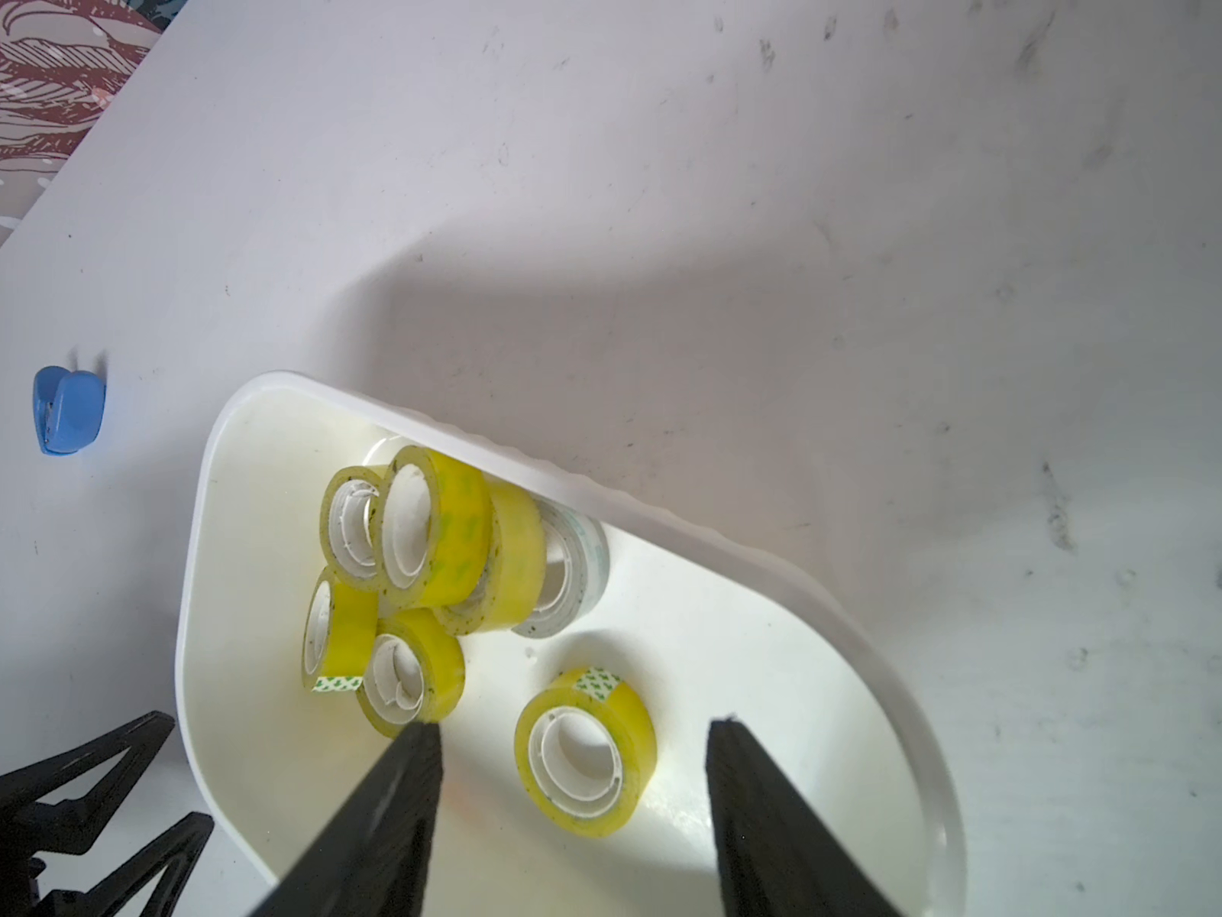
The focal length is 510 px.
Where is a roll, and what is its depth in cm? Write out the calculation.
Position in the image: (584, 727)
Opposite edges: (533, 800), (643, 706)
Size in the image = √((643 - 533)² + (800 - 706)²) = 145 px
Physical size ≈ 5.3 cm
Distance = focal length × physical size / size in the image = 510 × 5.3 / 145 = 18.6 cm
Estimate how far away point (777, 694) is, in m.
0.16
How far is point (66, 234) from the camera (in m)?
0.40
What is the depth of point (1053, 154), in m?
0.13
